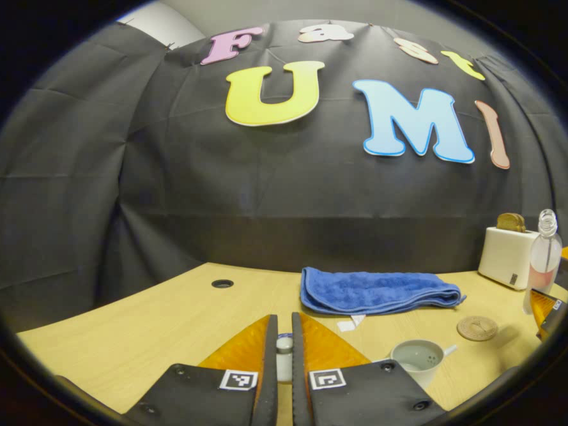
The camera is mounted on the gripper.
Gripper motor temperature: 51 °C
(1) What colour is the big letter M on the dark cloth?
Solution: The letter M is light blue.
(2) Give me the depth of the spot at column 284, row 361. (in meters) Just the number.
Solution: 0.069
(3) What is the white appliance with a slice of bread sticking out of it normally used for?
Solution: Toasting bread
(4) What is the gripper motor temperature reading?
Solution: 51 °C
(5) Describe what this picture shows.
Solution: A gripper is held over a light wooden table with a cup, a folded cloth, a round coaster, a bottle and a toaster, in front of a dark cloth decorated with colourful letters.
